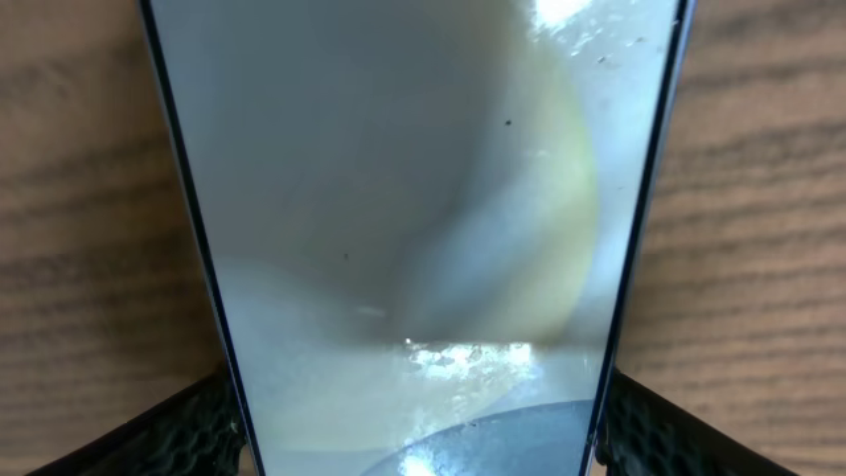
Which direction along the image's vertical axis must the gripper shift to point at the phone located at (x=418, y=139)?
A) up B) down
Answer:
A)
how far away is the phone from the camera in this shot
A) 65 millimetres B) 129 millimetres
Answer:
A)
